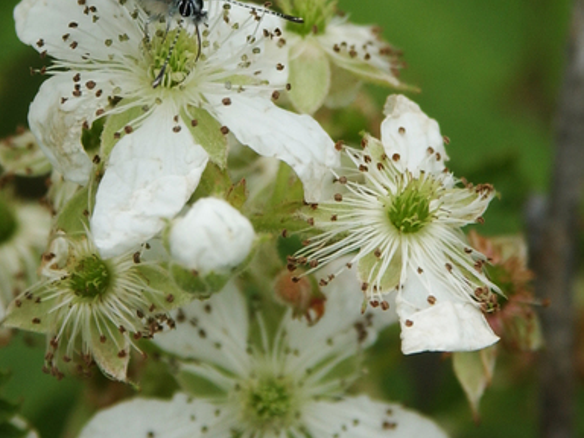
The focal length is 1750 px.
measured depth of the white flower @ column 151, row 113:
0.12 m
